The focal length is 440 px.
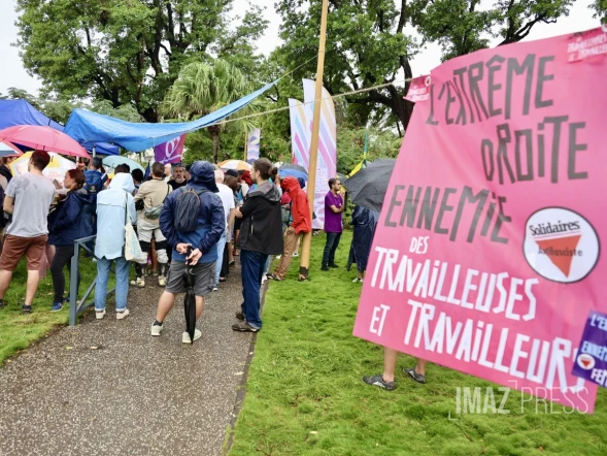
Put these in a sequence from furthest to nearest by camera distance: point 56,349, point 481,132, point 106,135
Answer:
point 106,135 > point 56,349 > point 481,132

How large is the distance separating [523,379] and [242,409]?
2.11 meters

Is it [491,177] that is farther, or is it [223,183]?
[223,183]

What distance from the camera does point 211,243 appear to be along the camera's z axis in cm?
431

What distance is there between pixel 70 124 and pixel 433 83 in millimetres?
5785

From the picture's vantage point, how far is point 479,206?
86.0 inches

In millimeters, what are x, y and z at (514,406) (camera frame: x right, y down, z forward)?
(1730, 1467, 3684)

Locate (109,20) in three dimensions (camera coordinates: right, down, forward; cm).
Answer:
(-978, -1047, 2199)

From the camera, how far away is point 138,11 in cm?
2097

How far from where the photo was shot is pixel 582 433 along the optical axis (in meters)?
3.35

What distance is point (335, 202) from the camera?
8.30 metres

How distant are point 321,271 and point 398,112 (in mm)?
13832

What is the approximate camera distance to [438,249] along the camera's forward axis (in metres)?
2.28

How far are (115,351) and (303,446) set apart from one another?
7.49ft

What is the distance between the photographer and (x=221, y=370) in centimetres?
402

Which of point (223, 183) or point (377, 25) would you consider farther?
point (377, 25)

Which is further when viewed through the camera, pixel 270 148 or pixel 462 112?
pixel 270 148

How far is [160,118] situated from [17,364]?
20.3 metres

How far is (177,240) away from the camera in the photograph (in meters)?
4.39

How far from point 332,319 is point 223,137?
621 inches

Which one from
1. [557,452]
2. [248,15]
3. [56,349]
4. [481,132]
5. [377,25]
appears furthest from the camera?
[248,15]

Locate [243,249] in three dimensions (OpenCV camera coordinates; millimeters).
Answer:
(-660, 233, 4848)

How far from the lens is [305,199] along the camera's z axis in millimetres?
7626
